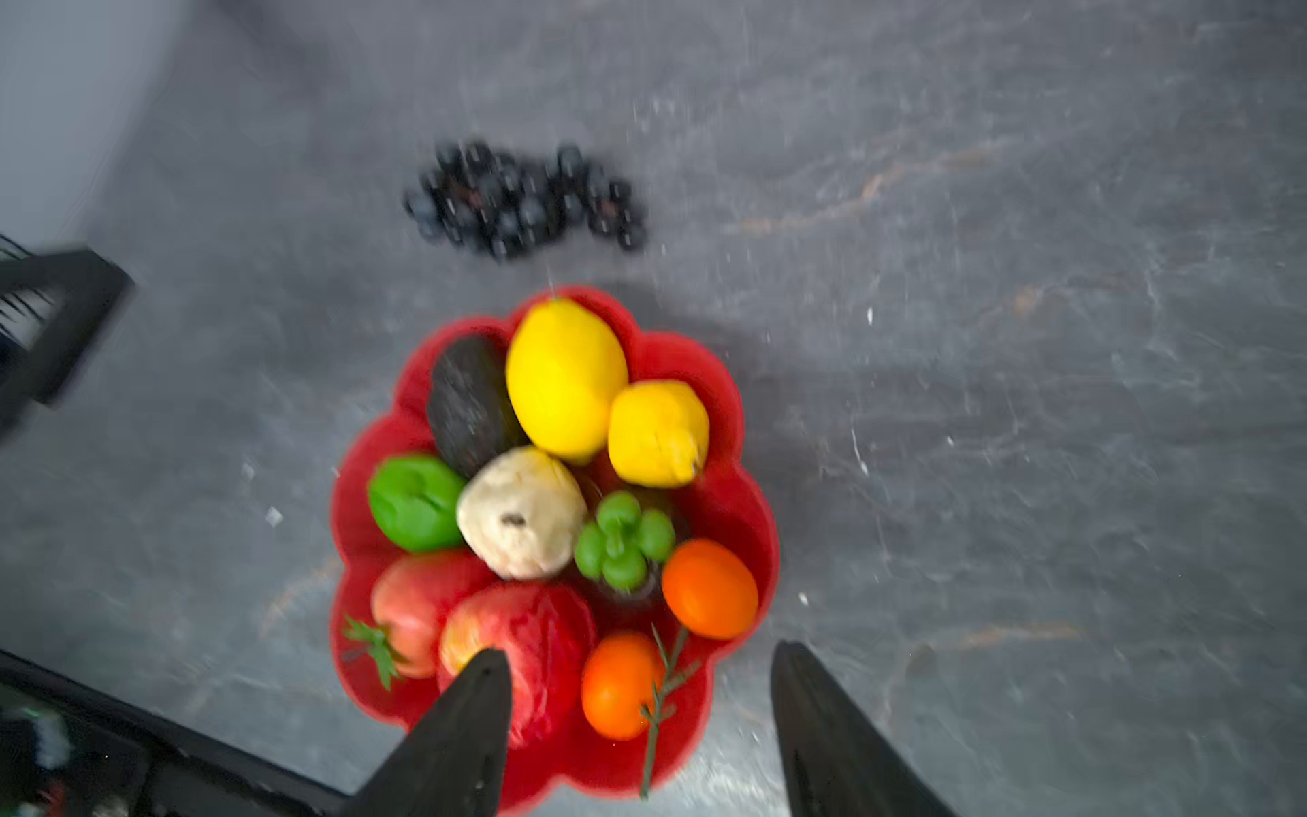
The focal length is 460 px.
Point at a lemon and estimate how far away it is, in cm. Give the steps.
Pixel: (565, 370)
Opposite edges: (538, 446), (588, 311)
Size in pixels = sqrt((588 - 538)^2 + (446 - 311)^2) = 144 px
Physical size ≈ 7.5 cm
Distance from the camera = focal length * physical size / size in pixels = 460 * 7.5 / 144 = 24.0 cm
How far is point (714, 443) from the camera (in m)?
0.251
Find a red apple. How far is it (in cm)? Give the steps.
Pixel: (533, 619)
Opposite edges: (472, 597), (576, 703)
Size in pixels = sqrt((576 - 472)^2 + (703 - 597)^2) = 148 px
Physical size ≈ 6.8 cm
Distance from the camera = focal length * physical size / size in pixels = 460 * 6.8 / 148 = 21.1 cm
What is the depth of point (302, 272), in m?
0.396
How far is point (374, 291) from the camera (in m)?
0.375
